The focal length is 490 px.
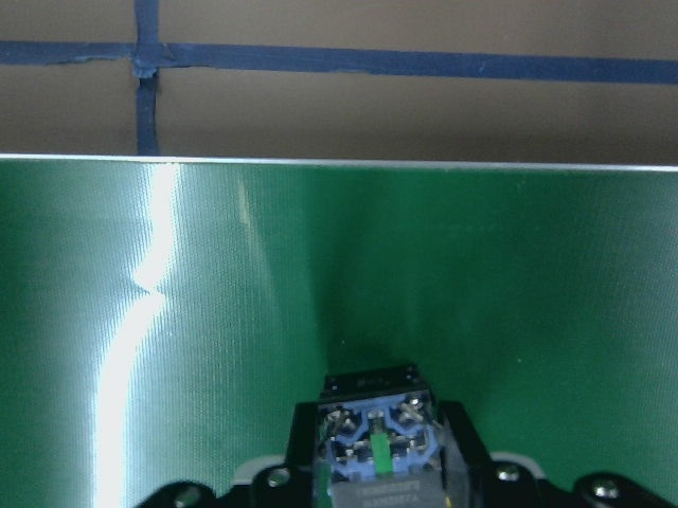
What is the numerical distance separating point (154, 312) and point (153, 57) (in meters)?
0.117

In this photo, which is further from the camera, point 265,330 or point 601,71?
point 601,71

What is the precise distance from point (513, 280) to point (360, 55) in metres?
0.118

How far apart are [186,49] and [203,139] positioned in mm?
38

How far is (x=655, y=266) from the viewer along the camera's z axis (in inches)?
6.18

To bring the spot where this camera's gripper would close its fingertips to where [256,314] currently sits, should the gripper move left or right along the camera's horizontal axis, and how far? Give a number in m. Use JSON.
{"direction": "left", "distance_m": 0.039}

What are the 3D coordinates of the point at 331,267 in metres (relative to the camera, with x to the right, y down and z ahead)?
(-0.003, 0.004, 0.158)

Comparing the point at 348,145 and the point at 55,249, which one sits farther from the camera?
the point at 348,145

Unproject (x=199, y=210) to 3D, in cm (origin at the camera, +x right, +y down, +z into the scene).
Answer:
(-4.4, -1.4, 15.5)

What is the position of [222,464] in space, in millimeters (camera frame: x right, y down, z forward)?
(-40, 72, 168)

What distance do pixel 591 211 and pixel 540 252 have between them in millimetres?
20

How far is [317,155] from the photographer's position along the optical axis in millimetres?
219

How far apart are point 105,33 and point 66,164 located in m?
0.090

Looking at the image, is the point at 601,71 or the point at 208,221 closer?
the point at 208,221

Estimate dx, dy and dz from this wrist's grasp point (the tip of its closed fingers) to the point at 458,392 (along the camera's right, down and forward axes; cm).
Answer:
(2.7, -1.2, 0.4)

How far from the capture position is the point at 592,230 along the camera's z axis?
0.155 m

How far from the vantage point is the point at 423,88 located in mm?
214

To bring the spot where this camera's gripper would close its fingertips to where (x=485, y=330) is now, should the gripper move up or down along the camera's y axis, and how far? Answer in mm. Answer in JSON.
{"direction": "up", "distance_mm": 33}

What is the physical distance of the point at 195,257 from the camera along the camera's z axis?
158 mm

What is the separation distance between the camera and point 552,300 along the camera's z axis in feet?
0.521

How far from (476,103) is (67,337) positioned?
0.604 ft

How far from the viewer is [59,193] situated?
15.4 cm

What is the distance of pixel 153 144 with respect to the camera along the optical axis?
21.9 cm

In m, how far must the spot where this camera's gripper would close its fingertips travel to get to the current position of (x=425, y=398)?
0.025

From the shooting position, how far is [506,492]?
105 mm
